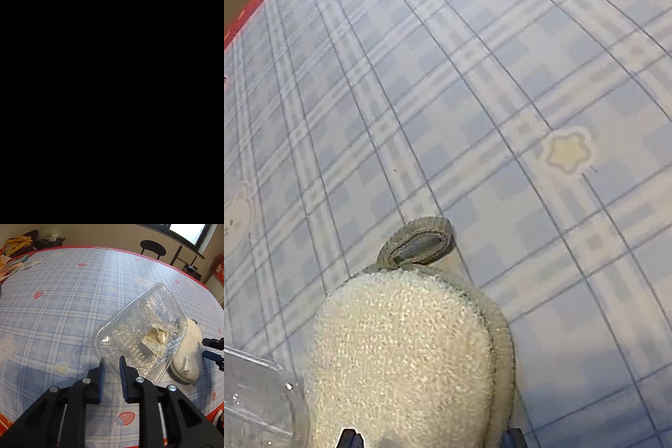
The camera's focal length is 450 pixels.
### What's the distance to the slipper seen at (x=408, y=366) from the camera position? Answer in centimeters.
13.7

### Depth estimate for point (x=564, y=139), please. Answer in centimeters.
15.2

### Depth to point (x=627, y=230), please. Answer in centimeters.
13.0

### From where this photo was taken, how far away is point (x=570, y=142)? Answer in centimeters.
15.0

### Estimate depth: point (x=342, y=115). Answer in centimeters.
23.2

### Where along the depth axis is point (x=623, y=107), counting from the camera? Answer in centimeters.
14.2

